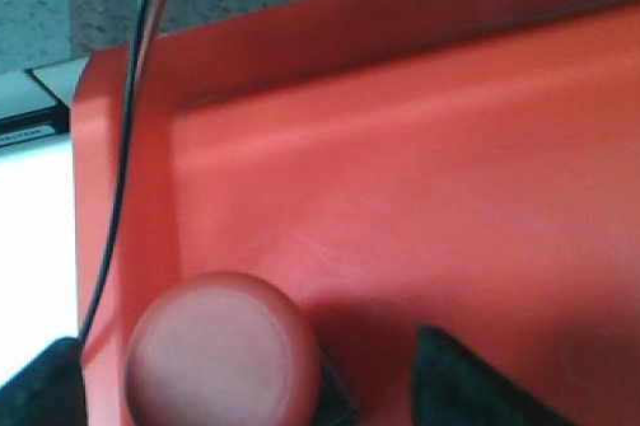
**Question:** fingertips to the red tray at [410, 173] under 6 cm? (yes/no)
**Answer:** no

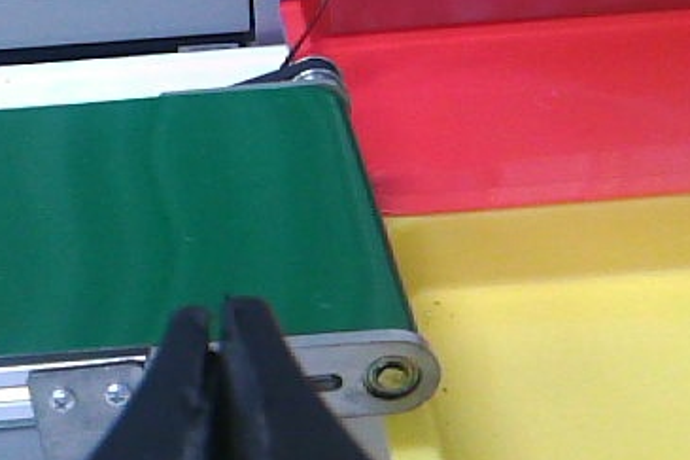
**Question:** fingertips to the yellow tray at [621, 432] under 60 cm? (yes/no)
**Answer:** yes

